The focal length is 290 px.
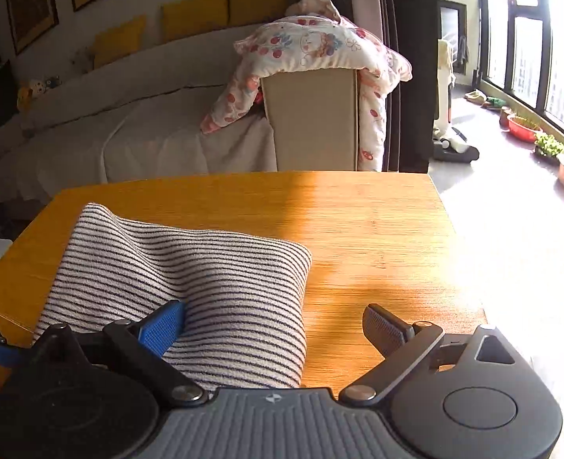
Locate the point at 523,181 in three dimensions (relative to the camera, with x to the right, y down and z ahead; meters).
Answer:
(1.413, -0.291, 1.271)

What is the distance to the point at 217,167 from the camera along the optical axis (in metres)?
0.839

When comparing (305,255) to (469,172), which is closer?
(305,255)

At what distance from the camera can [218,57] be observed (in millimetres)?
1235

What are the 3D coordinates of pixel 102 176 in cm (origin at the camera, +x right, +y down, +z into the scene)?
(-65.8, -19.9, 93.0)

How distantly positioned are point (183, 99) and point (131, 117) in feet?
0.730

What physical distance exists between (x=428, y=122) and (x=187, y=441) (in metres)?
1.401

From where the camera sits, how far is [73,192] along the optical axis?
1.364ft

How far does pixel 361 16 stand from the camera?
76.8cm

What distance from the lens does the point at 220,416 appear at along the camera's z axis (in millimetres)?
49

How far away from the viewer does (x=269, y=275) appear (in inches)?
6.21

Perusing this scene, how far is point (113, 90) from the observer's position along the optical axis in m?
1.389

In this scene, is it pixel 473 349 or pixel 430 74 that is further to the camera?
pixel 430 74

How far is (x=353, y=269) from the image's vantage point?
0.752 feet

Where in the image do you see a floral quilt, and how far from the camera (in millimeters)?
(309, 49), 583 millimeters

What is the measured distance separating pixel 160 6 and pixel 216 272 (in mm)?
1791

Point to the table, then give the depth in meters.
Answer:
[368, 227], 0.266 meters

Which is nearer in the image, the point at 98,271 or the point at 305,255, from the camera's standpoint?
the point at 98,271

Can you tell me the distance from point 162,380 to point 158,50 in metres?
1.683
